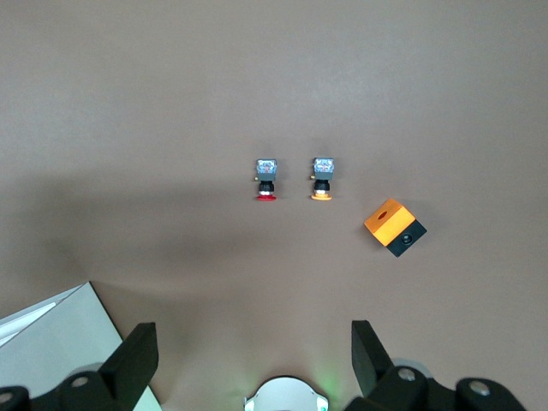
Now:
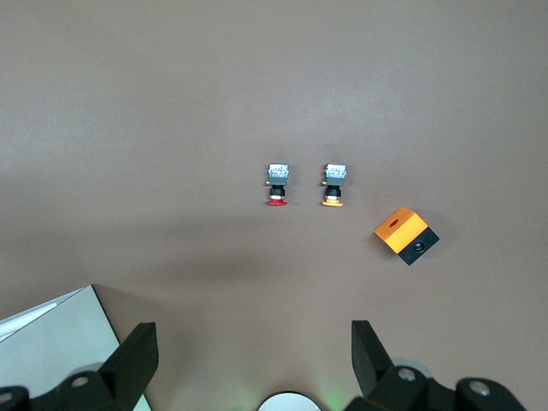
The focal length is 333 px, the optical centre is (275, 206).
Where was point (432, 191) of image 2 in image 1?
[421, 182]
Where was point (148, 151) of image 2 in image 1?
[136, 150]
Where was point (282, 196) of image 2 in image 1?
[271, 191]
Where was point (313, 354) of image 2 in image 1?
[307, 340]
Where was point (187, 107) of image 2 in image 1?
[173, 104]
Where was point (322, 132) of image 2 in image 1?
[309, 125]
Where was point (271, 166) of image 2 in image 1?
[259, 162]
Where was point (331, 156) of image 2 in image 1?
[319, 149]
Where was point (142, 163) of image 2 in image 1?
[131, 162]
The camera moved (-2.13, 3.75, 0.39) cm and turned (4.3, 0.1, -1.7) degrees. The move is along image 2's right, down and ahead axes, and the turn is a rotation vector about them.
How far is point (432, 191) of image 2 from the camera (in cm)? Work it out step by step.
Match in image 1: (421, 182)
Lens distortion: small
Corrected for the turn = (421, 182) rotated by (-4.3, -0.1, 1.7) degrees = (420, 211)
Parallax in y = 211 - 191 = 20 px
Pixels from centre = 211 - 206 = 5 px
Depth = (focal length * move down - pixels from centre * move ahead) / parallax = (333 * 3.75 - 5 * 0.39) / 20 = (1248.75 - 1.95) / 20 = 1246.8 / 20 = 62.3 cm
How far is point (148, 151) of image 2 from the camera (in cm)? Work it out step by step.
Match in image 1: (136, 150)
Lens distortion: small
Corrected for the turn = (136, 150) rotated by (-4.3, -0.1, 1.7) degrees = (138, 171)
Parallax in y = 171 - 151 = 20 px
Pixels from centre = 171 - 206 = -35 px
Depth = (focal length * move down - pixels from centre * move ahead) / parallax = (333 * 3.75 - (-35) * 0.39) / 20 = (1248.75 - (-13.65)) / 20 = 1262.4 / 20 = 63.1 cm
